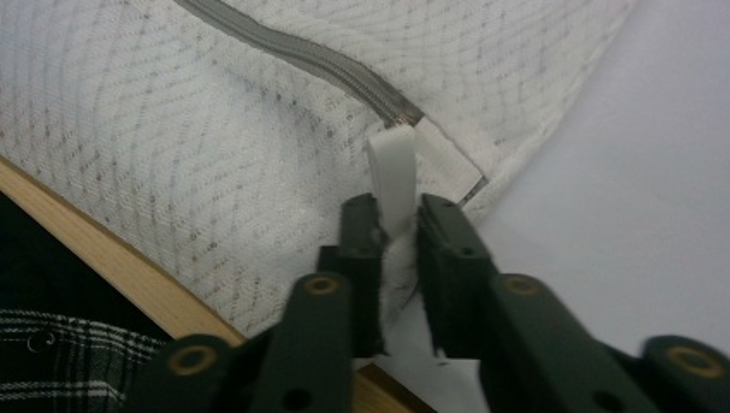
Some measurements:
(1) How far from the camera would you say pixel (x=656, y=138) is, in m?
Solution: About 0.128m
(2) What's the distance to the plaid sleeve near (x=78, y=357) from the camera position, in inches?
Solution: About 7.2in
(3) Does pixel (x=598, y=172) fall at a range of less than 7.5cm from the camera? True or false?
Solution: False
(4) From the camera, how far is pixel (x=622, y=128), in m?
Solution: About 0.129m
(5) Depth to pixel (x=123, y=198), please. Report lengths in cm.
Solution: About 12.7cm
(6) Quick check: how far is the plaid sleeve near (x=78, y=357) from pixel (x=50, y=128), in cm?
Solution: About 11.5cm
